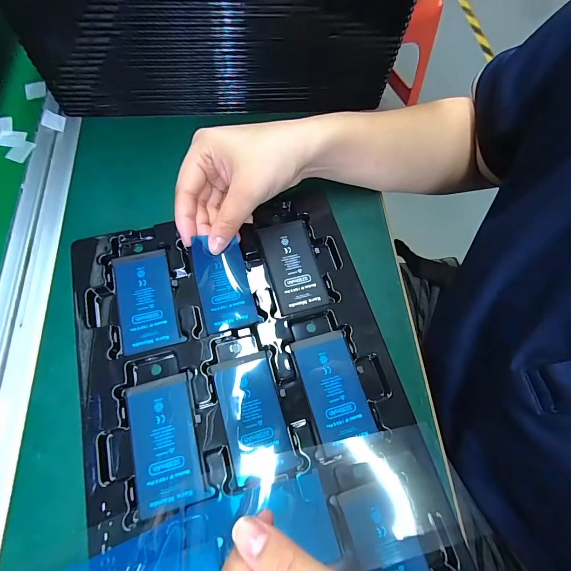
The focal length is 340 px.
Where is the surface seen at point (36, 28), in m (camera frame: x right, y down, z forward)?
(-0.202, -0.209, 0.273)

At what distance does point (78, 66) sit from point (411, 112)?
1.006ft

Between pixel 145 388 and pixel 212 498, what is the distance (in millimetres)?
89

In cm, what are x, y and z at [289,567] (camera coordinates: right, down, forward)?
(0.2, 12.4, 14.7)

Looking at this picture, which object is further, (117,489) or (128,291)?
(128,291)

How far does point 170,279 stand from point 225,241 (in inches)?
2.32

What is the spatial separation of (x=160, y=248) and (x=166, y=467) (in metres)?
0.170

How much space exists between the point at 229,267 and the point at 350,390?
5.47 inches

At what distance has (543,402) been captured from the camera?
0.648ft

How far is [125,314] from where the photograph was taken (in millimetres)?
269

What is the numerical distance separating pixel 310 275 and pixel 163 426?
162mm

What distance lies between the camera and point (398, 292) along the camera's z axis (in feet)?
0.973

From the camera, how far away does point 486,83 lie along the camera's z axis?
28.8 centimetres

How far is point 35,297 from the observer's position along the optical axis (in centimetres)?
27.7

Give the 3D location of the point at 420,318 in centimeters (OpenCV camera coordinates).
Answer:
(15.9, 3.9, 39.7)

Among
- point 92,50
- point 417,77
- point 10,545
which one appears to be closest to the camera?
point 10,545

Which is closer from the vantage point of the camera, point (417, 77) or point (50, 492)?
point (50, 492)

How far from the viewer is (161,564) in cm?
20.8

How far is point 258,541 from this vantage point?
155 millimetres

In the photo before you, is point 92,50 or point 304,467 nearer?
point 304,467

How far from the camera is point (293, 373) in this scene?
26.3cm

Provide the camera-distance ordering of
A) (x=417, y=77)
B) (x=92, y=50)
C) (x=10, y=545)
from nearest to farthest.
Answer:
(x=10, y=545)
(x=92, y=50)
(x=417, y=77)

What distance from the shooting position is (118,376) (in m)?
0.243
